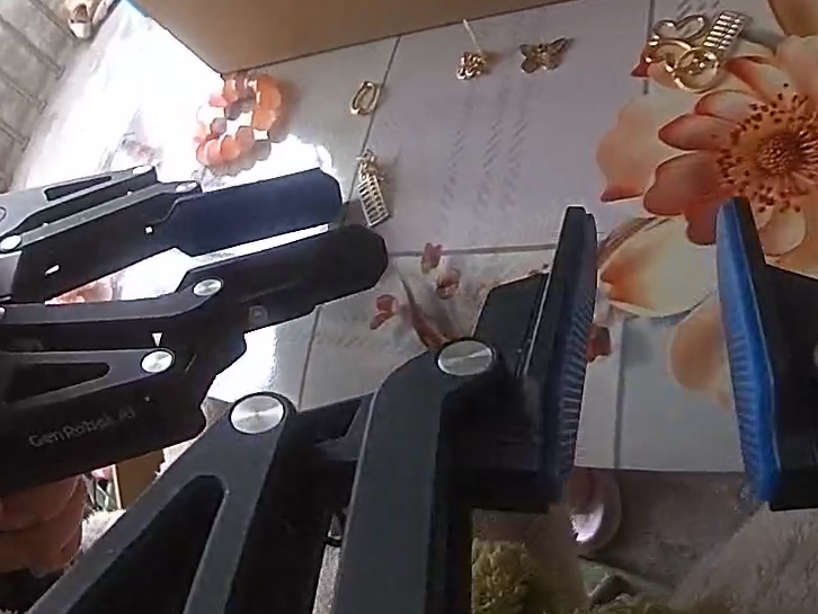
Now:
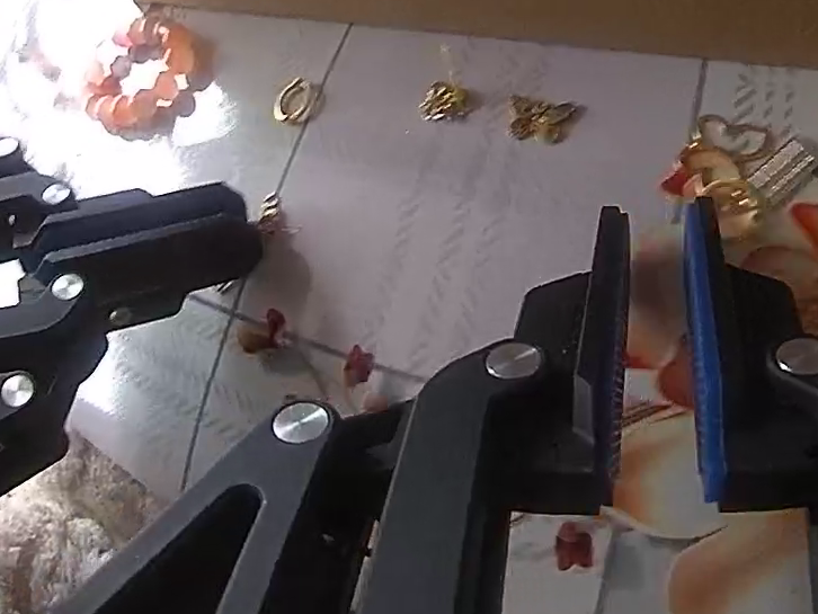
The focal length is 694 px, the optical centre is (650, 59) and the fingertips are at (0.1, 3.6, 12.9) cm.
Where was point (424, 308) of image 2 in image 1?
[475, 203]
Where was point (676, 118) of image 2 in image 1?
[638, 28]
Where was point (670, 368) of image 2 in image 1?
[653, 189]
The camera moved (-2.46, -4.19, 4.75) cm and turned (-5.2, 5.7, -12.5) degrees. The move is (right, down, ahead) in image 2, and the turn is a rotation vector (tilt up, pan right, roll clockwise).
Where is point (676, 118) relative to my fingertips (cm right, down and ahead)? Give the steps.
Same point in image 1: (638, 28)
Lens distortion: small
With the camera's turn undone = (638, 28) rotated by (5.2, -5.7, 12.5) degrees = (583, -45)
Disparity in y = -45 - 118 = -163 px
Pixels from centre = -45 - 59 = -104 px
Depth = (focal length * move down - pixels from centre * move ahead) / disparity = (694 * (-4.19) - (-104) * 4.75) / (-163) = (-2907.86 - (-494)) / (-163) = -2413.86 / (-163) = 14.8 cm
Right of the camera = (x - centre x) * depth / focal length = (676 - 650) * 14.8 / 694 = 0.6 cm
Down from the camera = (y - centre y) * depth / focal length = (118 - 59) * 14.8 / 694 = 1.3 cm
From the fingertips = (right, down, depth) - fingertips = (0.6, 1.3, 14.8) - (0.1, 3.6, 12.9) = (0.5, -2.3, 1.9) cm
Would closing now pinch that exact spot? no
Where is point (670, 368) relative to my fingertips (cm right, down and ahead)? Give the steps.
Same point in image 1: (653, 189)
Lens distortion: too large to triangulate
Depth: about 11.8 cm
Right of the camera: about 0.4 cm
Down from the camera: about 5.6 cm
From the fingertips = (right, down, depth) - fingertips = (0.4, 5.6, 11.8) - (0.1, 3.6, 12.9) = (0.3, 2.0, -1.1) cm
Would closing now pinch that exact spot? maybe
